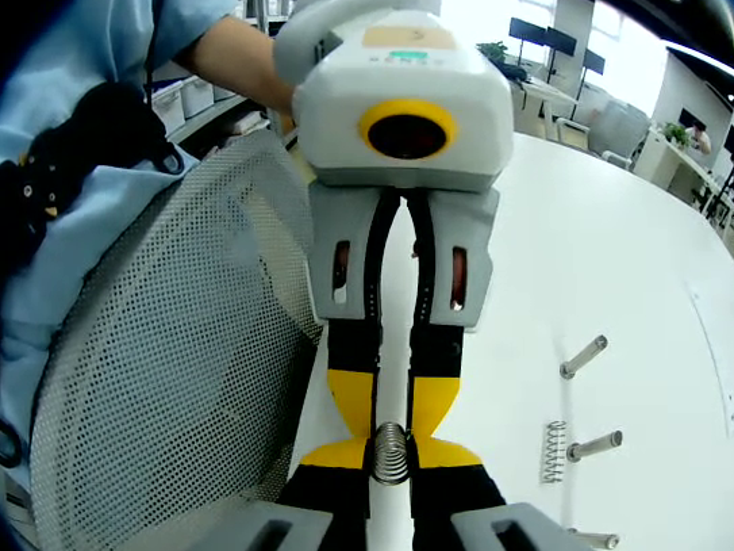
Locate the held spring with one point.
column 387, row 451
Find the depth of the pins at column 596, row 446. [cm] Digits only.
12.7
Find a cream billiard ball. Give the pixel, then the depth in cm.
not in the image
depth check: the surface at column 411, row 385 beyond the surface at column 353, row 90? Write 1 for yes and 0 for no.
1
